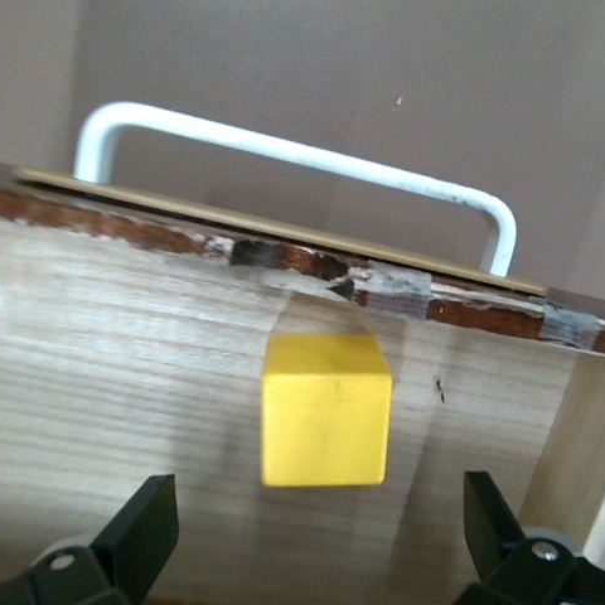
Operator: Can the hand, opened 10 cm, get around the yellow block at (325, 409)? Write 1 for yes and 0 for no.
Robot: 1
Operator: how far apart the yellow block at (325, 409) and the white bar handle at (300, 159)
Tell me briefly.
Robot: approx 9.0 cm
